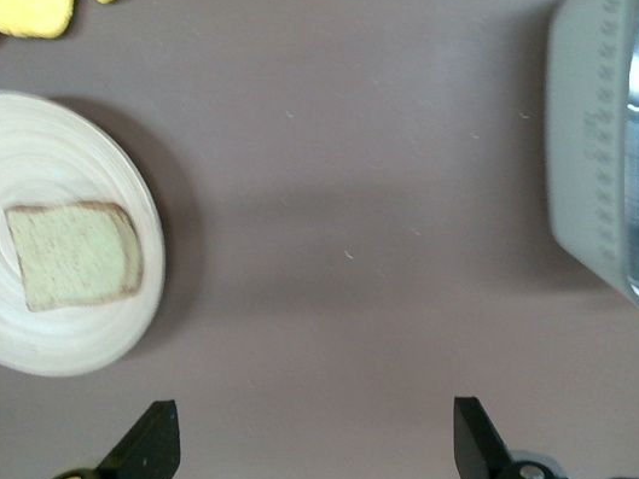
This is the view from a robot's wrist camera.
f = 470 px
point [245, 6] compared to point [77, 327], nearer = point [245, 6]
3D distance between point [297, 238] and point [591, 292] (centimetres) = 30
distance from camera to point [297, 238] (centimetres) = 49
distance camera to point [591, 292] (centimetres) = 45
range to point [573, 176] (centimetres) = 36
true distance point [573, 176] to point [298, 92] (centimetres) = 26
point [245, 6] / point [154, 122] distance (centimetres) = 15
